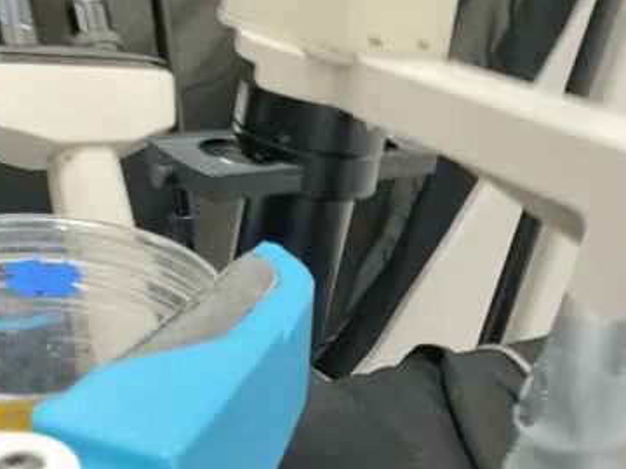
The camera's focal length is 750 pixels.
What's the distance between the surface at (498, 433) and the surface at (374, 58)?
Roughly 60cm.
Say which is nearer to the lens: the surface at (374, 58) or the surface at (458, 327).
Going with the surface at (374, 58).
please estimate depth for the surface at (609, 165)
19cm or so.
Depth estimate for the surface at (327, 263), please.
31cm.
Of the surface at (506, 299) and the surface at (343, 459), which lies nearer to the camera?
The surface at (343, 459), it seems.
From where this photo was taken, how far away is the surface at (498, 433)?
About 77cm.
